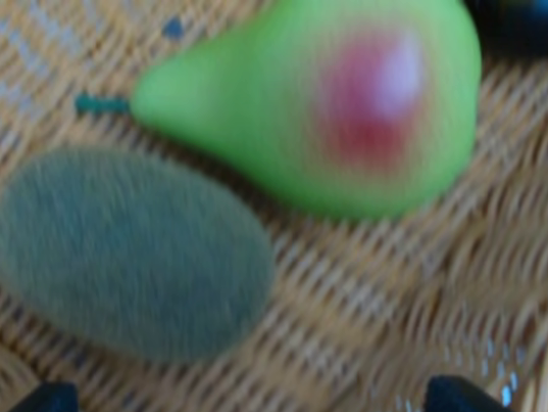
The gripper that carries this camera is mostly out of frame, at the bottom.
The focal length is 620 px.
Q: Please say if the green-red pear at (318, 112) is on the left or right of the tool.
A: right
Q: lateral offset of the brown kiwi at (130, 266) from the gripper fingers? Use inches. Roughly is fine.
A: left: 1 in
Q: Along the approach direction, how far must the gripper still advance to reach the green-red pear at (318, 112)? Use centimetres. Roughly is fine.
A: 5 cm
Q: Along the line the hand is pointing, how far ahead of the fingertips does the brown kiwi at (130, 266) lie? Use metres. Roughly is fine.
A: 0.03 m
